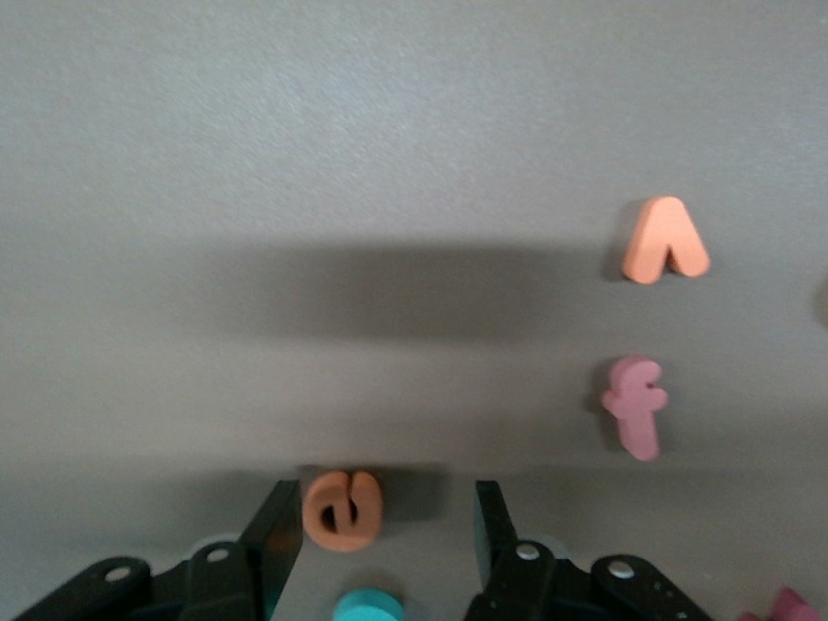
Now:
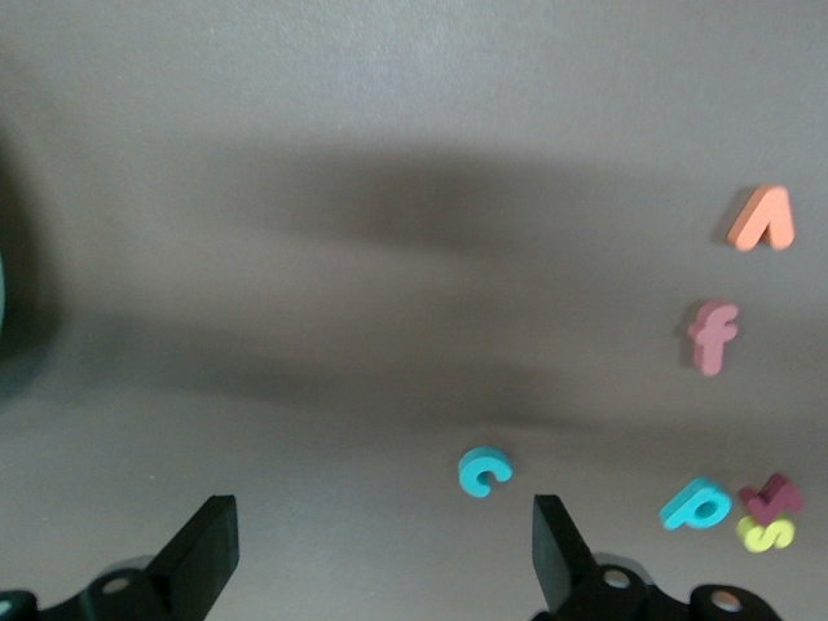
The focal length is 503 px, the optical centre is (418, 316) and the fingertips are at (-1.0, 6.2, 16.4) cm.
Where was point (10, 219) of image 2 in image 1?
out of view
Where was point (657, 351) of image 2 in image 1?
[571, 433]
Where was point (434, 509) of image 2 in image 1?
out of view
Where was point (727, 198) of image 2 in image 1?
[611, 223]
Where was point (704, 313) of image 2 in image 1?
[617, 375]
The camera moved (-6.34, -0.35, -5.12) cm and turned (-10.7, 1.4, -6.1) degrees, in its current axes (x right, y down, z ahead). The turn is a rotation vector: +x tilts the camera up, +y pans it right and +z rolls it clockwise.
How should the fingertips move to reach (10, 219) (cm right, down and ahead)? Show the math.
Same point in image 1: out of view, so can't triangulate
Depth ≈ 19.1 cm
Right of the camera = (x − centre x) × depth ÷ focal length = (10 − 418) × 19.1 ÷ 503 = -15.5 cm
Down from the camera = (y − centre y) × depth ÷ focal length = (219 − 316) × 19.1 ÷ 503 = -3.7 cm
From the fingertips = (right, down, depth) − fingertips = (-15.5, -3.7, 19.1) − (-1.0, 6.2, 16.4) = (-14.5, -9.9, 2.7) cm
If I closed now, would that point be between the fingertips? no
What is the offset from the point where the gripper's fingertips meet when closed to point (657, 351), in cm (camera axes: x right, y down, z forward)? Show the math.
Same point in image 1: (571, 433)
Lens distortion: small
Corrected for the turn = (571, 433) rotated by (10.7, -1.4, 6.1) degrees = (546, 351)
Disparity in x = 546 − 657 = -111 px
Pixels from centre = 546 − 418 = 128 px
Depth = (focal length × move right − pixels from centre × move ahead) ÷ disparity = (503 × (-6.34) − 128 × (-5.12)) ÷ (-111) = (-3189.02 − (-655.36)) ÷ (-111) = -2533.66 ÷ (-111) = 22.8 cm
Right of the camera = (x − centre x) × depth ÷ focal length = (657 − 418) × 22.8 ÷ 503 = 10.8 cm
Down from the camera = (y − centre y) × depth ÷ focal length = (351 − 316) × 22.8 ÷ 503 = 1.6 cm
From the fingertips = (right, down, depth) − fingertips = (10.8, 1.6, 22.8) − (-1.0, 6.2, 16.4) = (11.8, -4.6, 6.4) cm
If I closed now, would that point be between the fingertips? no
